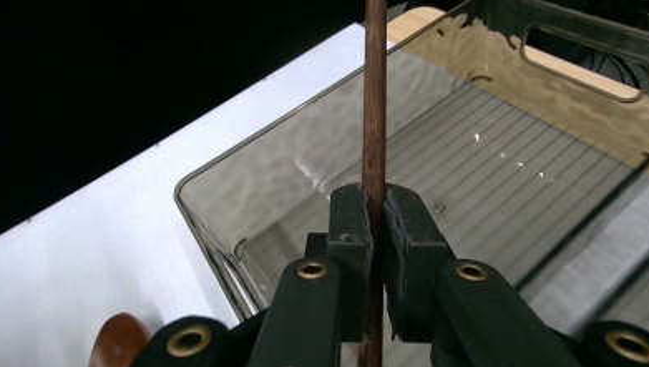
Camera distance of the spot at pixel 263,249, in inches? Answer in JSON.
Answer: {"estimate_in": 10.1}
how much further is the spot at pixel 429,123 than the spot at pixel 259,151 from the cam
Use inches. Answer in JSON.
Answer: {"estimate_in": 2.6}
Measure how far the spot at pixel 573,122 and the spot at pixel 95,210 are from each other. Use inches. Answer in JSON.
Answer: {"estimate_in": 15.5}
Depth reading at the spot at pixel 95,210, in inches? Answer in JSON.
Answer: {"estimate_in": 12.7}
Please tell me the depth of the spot at pixel 573,122 as seen from the camera. Use inches. Answer in JSON.
Answer: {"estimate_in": 10.0}
Camera-wise, the spot at pixel 216,264 or the spot at pixel 180,83, which is closer? Answer in JSON.
Answer: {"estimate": "spot at pixel 216,264"}
